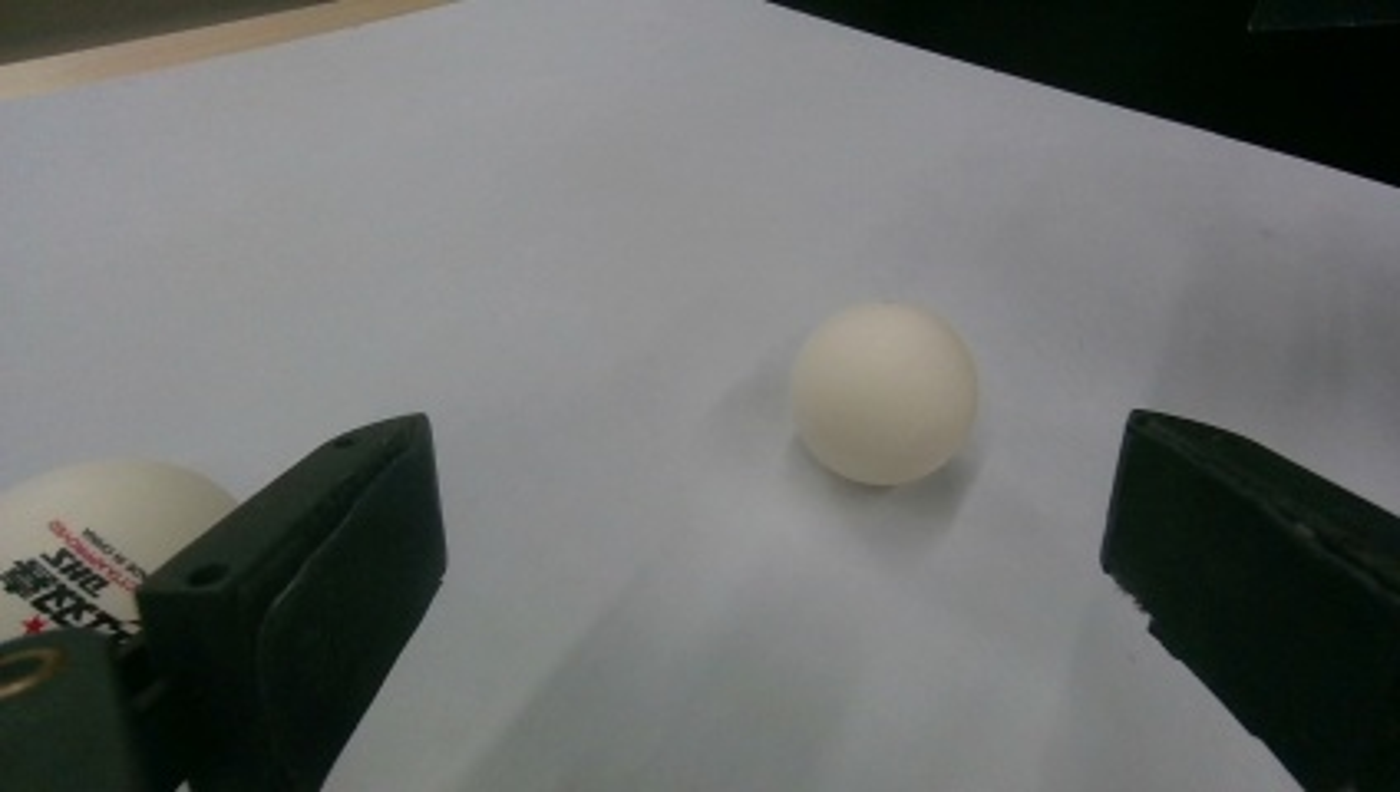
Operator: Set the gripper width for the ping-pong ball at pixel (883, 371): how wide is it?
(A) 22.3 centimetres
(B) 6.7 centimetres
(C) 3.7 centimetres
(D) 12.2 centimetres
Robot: (C) 3.7 centimetres
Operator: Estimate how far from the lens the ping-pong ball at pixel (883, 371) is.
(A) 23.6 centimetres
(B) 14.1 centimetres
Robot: (B) 14.1 centimetres
